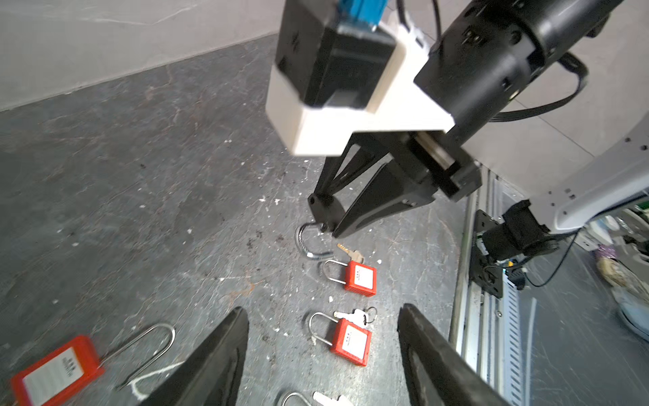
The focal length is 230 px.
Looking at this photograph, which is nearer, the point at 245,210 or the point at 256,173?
the point at 245,210

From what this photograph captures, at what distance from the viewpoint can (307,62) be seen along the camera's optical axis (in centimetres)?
6.9

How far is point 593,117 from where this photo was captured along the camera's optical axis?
1.781 feet

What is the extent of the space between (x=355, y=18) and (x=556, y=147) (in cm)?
81.1

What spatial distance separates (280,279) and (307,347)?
0.087 m

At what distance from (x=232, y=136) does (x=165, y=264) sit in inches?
9.12

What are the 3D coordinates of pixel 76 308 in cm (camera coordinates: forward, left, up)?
(23.7, 25.7, -11.3)

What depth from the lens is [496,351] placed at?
38.4 cm

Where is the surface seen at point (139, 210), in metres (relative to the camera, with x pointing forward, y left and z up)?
(0.305, 0.248, -0.023)

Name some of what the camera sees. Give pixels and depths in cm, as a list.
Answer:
- red padlock [56, 369]: 19.9 cm

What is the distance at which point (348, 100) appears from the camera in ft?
0.263

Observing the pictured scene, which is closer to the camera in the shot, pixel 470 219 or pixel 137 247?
pixel 137 247

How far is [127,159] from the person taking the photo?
13.18 inches

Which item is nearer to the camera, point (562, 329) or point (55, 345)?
point (55, 345)

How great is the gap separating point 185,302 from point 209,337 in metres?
0.249

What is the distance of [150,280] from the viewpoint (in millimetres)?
271

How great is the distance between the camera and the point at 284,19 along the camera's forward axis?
0.256 ft

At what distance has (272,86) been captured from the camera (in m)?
0.087
